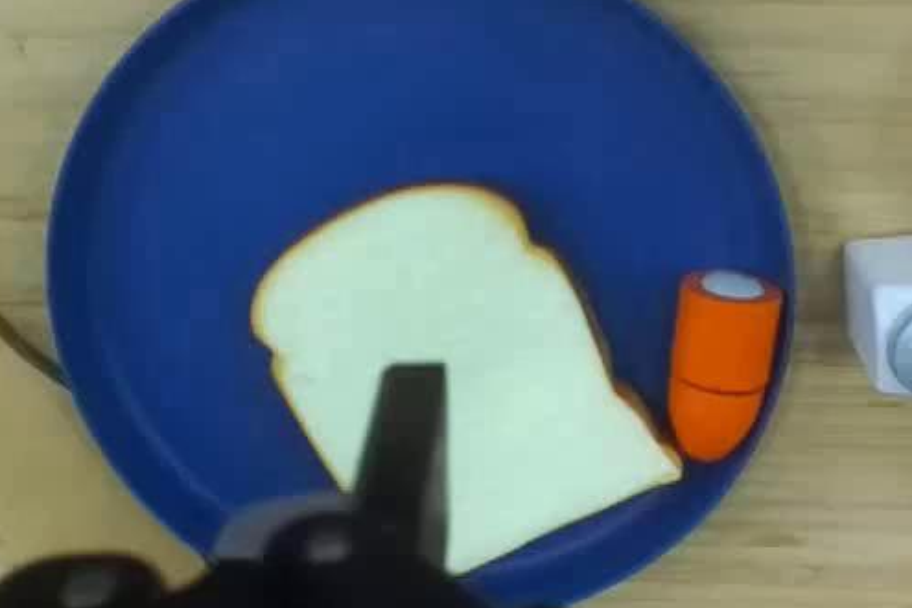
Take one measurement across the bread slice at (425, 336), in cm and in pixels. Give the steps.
Actual span ~ 13.2 cm
Edge pixels: (349, 210), (545, 534)
Apparent span = sqrt((545 - 349)**2 + (534 - 210)**2) = 379 px
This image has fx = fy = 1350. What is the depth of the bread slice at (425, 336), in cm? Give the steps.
Distance from the camera = focal length * actual span / apparent span = 1350 * 13.2 / 379 = 47.0 cm
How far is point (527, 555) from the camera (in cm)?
49.6
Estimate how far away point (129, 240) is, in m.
0.456
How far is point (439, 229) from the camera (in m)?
0.436
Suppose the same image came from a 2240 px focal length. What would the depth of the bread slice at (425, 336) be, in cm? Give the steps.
Distance from the camera = focal length * actual span / apparent span = 2240 * 13.2 / 379 = 78.0 cm
